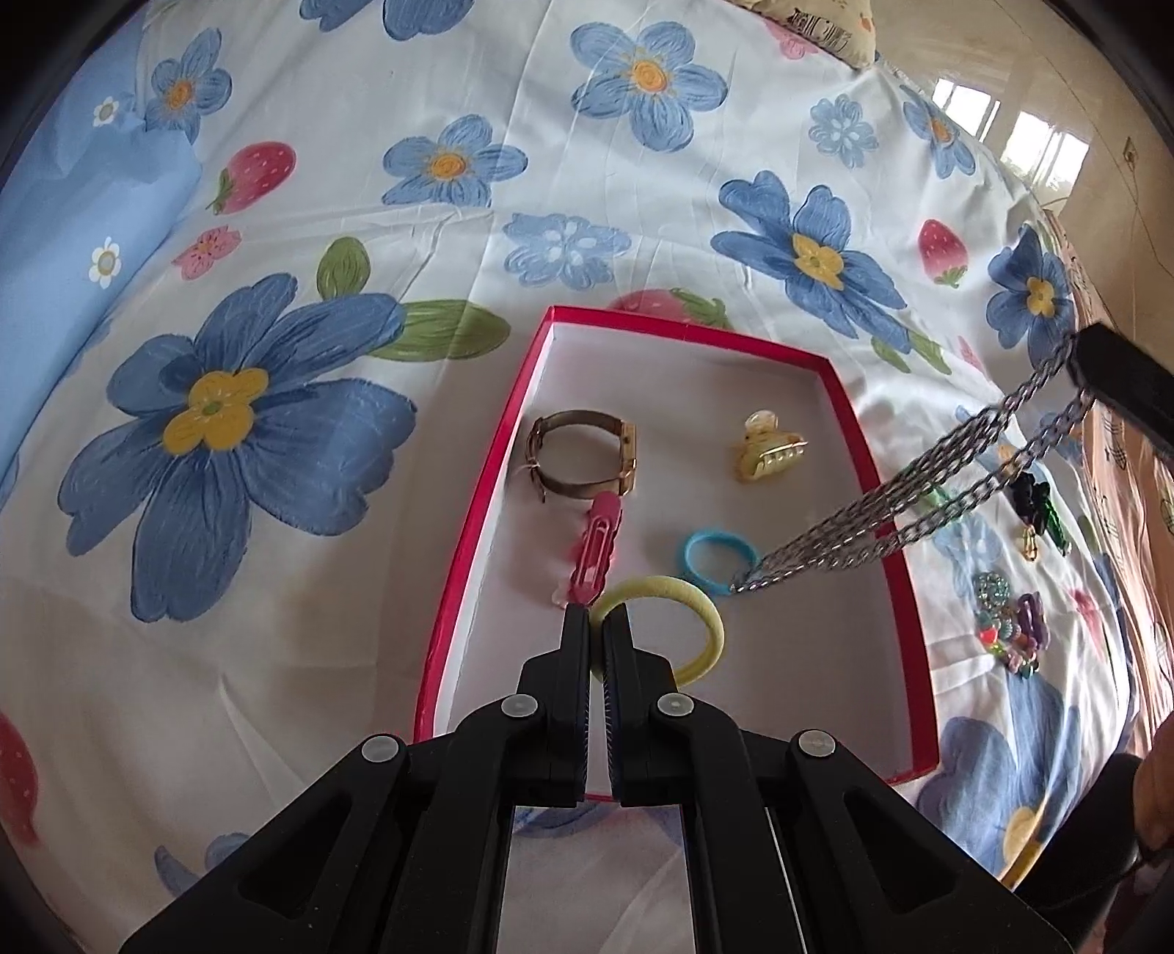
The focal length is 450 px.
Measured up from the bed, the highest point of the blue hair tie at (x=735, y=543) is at 1.2 in.
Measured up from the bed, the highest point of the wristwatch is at 1.4 in.
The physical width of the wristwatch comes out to 2.2 in.
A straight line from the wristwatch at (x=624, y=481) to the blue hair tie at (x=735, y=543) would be 2.5 in long.
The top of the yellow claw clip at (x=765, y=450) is 2.1 in above the bed.
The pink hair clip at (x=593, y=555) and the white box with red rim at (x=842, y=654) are 5.3 in apart.
